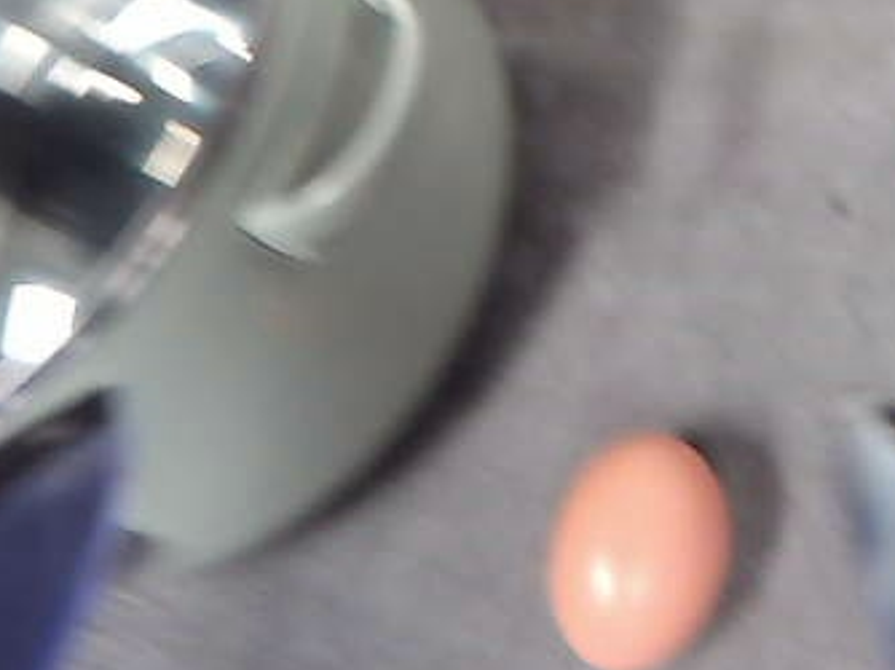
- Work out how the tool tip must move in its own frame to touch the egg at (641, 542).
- right by 3.9 cm, down by 11.6 cm, forward by 12.8 cm
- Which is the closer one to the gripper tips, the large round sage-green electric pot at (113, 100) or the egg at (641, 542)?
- the egg
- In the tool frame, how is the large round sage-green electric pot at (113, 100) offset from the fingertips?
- left by 13.5 cm, down by 6.0 cm, forward by 31.3 cm
